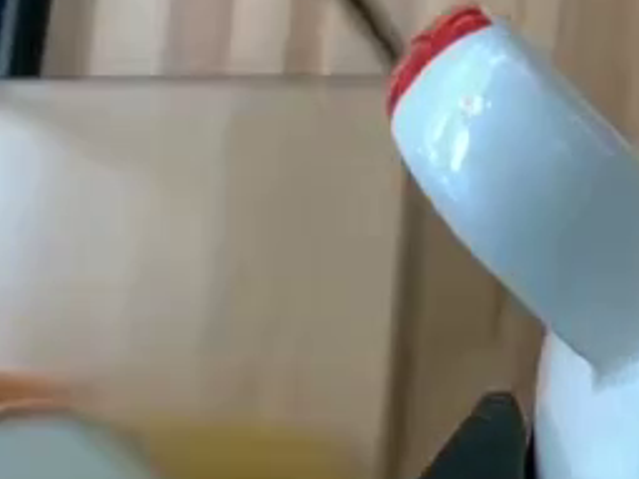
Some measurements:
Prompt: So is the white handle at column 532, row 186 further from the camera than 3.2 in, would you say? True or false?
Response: False.

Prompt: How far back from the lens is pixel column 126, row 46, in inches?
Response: 16 in.

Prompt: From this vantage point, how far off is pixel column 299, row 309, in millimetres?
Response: 293 mm.

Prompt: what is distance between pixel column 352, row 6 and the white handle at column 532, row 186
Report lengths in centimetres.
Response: 18 cm.

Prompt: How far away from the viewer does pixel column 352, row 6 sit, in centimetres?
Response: 23 cm.

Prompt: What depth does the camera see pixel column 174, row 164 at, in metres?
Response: 0.32 m.

